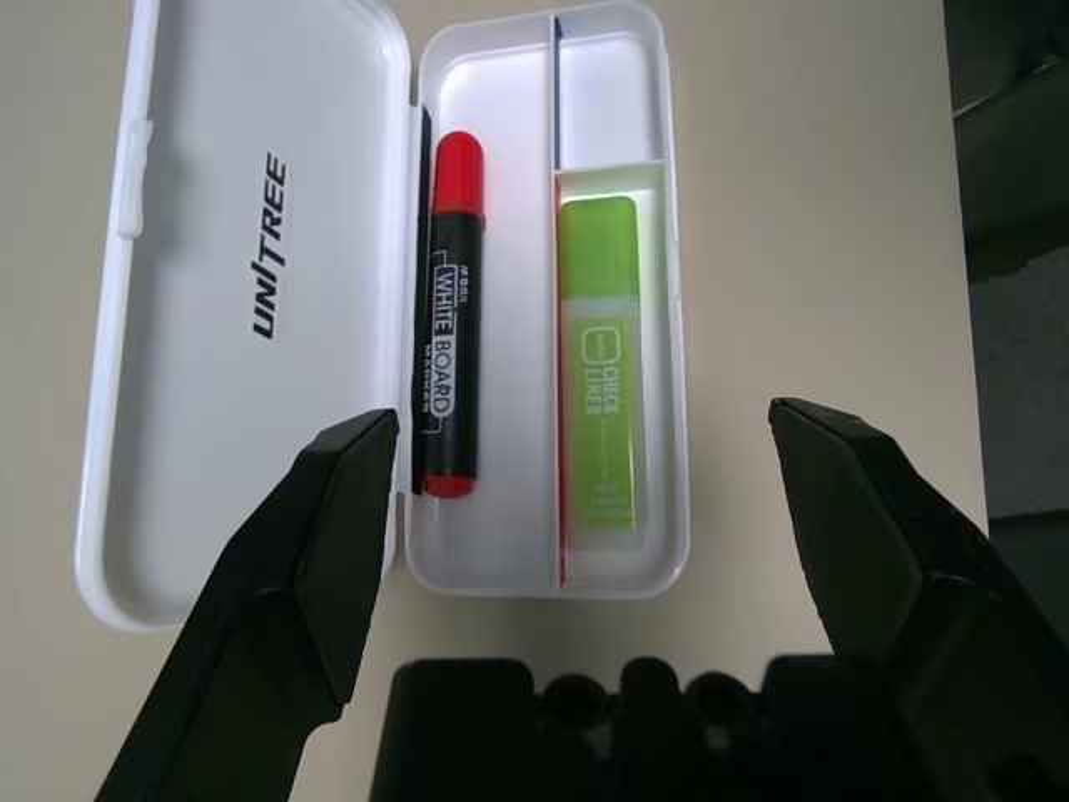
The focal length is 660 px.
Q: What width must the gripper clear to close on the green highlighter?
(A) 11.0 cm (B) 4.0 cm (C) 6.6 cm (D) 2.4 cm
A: D
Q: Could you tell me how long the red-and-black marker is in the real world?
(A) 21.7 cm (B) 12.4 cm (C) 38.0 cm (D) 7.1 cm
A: B
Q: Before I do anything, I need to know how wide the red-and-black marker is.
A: 1.7 cm
